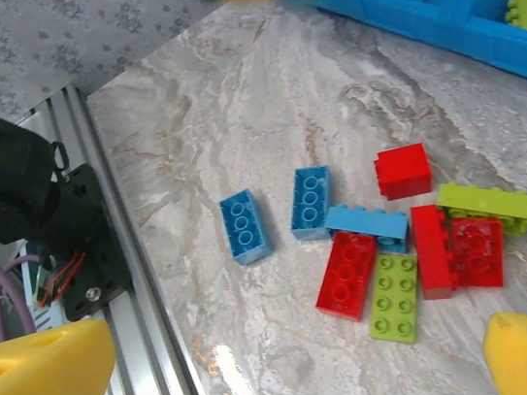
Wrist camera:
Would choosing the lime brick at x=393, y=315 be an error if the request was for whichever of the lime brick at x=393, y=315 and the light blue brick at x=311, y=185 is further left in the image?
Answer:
yes
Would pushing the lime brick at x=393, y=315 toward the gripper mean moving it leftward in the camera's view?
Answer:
yes
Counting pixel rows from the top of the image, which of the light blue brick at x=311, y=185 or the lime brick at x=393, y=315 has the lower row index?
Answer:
the light blue brick
